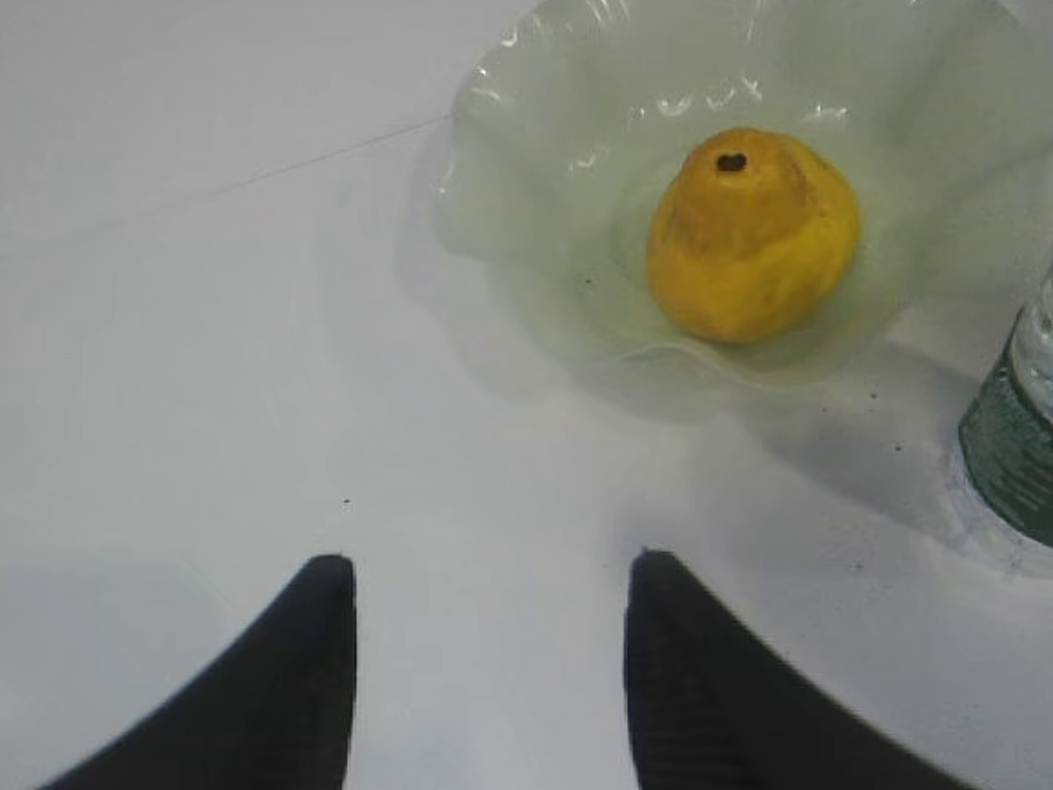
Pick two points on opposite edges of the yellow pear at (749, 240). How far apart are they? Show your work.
True size ≈ 6.9 cm
Edge pixels: (668, 190), (832, 292)
Size in pixels = √((832 − 668)² + (292 − 190)²) = 193 px
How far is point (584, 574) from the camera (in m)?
0.31
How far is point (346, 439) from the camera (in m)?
0.36
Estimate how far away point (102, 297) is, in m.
0.43
